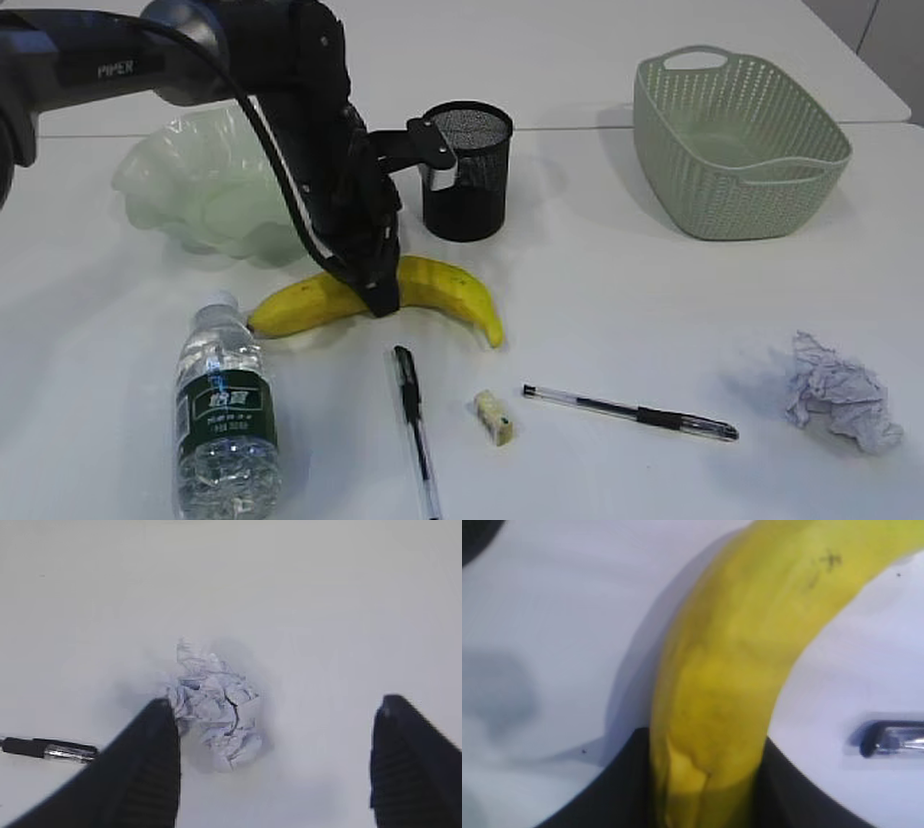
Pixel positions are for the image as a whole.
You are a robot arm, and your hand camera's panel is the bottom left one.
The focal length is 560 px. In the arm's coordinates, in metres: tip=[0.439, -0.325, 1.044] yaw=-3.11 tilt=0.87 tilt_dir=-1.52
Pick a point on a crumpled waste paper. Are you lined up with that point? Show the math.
Crumpled waste paper: at (215, 705)
Spot straight below the gripper: (277, 812)
Offset right in the image ≈ -0.038 m
Offset up in the image ≈ 0.062 m
Image right, in the arm's axes = (cos(yaw), sin(yaw)) = (cos(-3.11), sin(-3.11)) = (-1.000, -0.032)
Image up, in the arm's axes = (-sin(yaw), cos(yaw)) = (0.032, -1.000)
Move = offset right × image right + offset up × image up = -0.038 × (-1.000, -0.032) + 0.062 × (0.032, -1.000) = (0.040, -0.061) m
New position = tip + move = (0.439, -0.325) + (0.040, -0.061) = (0.479, -0.386) m
Length of the move = √(0.040² + (-0.061)²) = 0.073 m
Lined up (within 0.02 m)? 0.073 ≥ 0.02, so no
